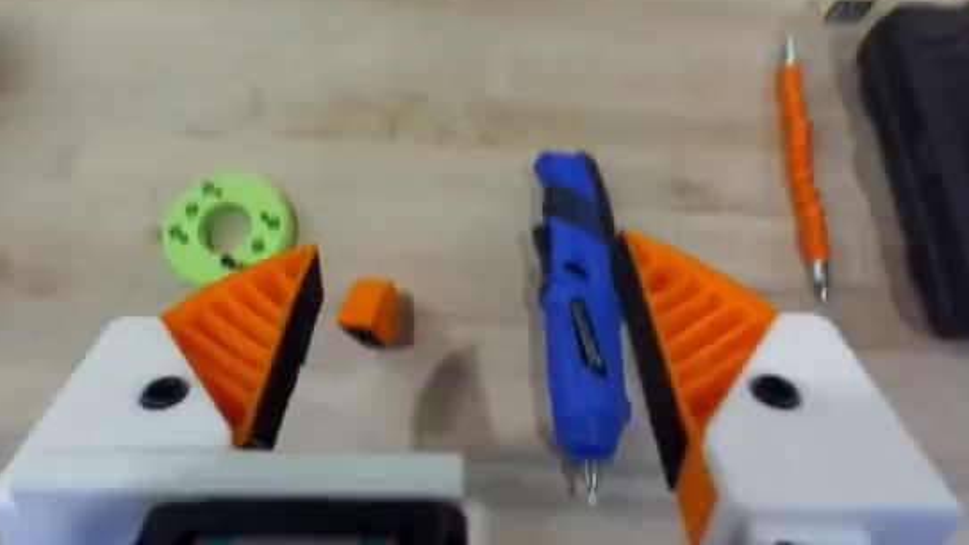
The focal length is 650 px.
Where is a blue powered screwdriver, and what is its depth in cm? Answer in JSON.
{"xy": [575, 234], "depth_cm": 42.1}
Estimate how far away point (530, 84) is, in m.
0.51
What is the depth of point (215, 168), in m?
0.49
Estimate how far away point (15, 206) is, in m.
0.49
